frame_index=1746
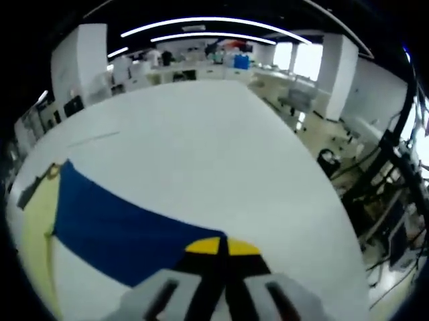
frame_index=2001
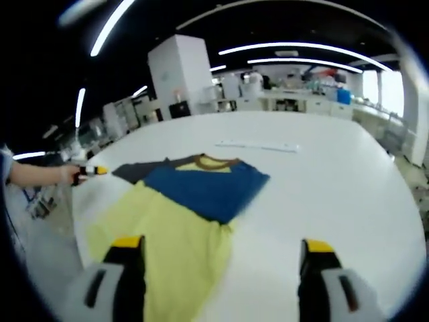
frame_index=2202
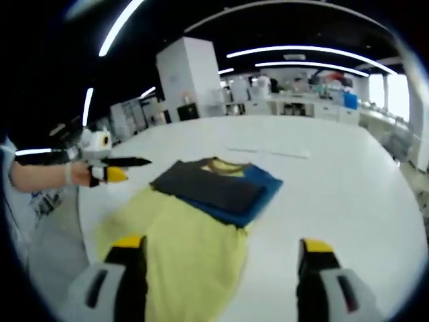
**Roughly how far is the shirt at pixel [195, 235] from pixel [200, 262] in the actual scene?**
Just about 55 mm.

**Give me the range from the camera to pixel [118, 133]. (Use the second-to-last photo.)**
Its depth is about 4332 mm.

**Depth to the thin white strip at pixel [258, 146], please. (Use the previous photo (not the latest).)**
442 mm, roughly.

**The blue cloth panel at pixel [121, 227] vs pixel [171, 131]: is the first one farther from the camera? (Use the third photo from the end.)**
Nope

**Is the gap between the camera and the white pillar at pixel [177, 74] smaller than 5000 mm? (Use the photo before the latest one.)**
Yep

